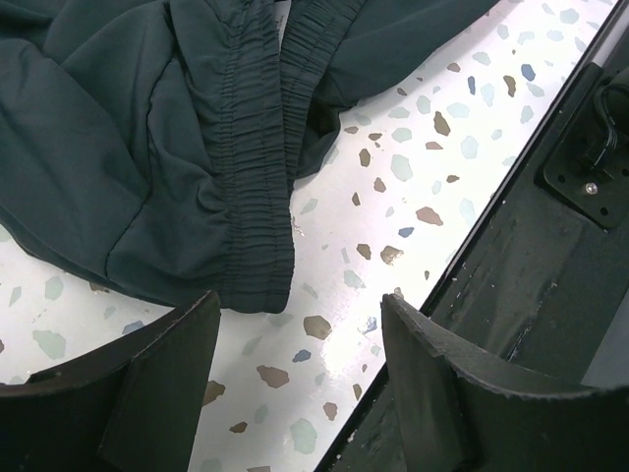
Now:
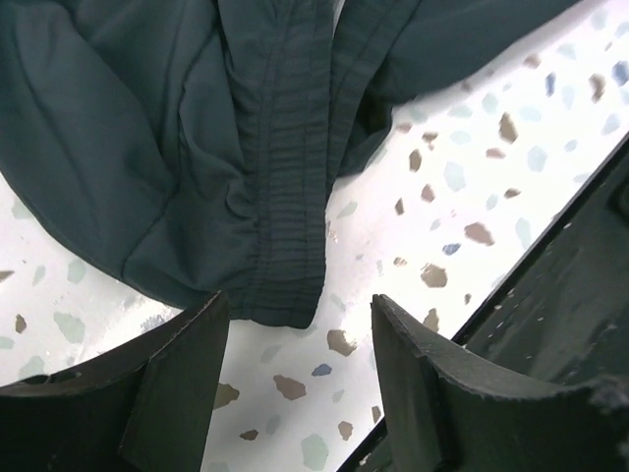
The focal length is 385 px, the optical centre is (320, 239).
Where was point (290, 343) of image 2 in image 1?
[269, 333]
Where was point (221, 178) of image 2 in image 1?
[191, 179]
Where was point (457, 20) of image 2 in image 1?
[385, 34]
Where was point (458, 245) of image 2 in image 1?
[412, 228]
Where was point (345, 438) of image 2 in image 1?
[331, 418]
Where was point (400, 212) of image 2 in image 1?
[357, 204]
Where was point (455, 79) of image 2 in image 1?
[390, 85]
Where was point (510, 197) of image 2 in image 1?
[452, 181]
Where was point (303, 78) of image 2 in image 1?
[257, 88]
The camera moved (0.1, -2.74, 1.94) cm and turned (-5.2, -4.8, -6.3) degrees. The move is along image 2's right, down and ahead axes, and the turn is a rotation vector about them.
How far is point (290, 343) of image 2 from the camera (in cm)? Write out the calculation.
Same point in image 1: (269, 333)
Lens distortion: small
Corrected for the turn = (269, 333) rotated by (5.2, 4.8, 6.3) degrees = (294, 292)
Shift in y = 292 - 343 = -51 px
Pixels from centre = 292 - 239 = 53 px
Depth = (focal length * move down - pixels from centre * move ahead) / shift = (385 * (-2.74) - 53 * 1.94) / (-51) = (-1054.9 - 102.82) / (-51) = -1157.72 / (-51) = 22.7 cm
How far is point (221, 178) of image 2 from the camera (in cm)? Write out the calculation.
Same point in image 1: (191, 179)
Lens distortion: small
Corrected for the turn = (191, 179) rotated by (5.2, 4.8, 6.3) degrees = (233, 132)
Shift in y = 132 - 178 = -46 px
Pixels from centre = 132 - 239 = -107 px
Depth = (focal length * move down - pixels from centre * move ahead) / shift = (385 * (-2.74) - (-107) * 1.94) / (-46) = (-1054.9 - (-207.58)) / (-46) = -847.32 / (-46) = 18.4 cm
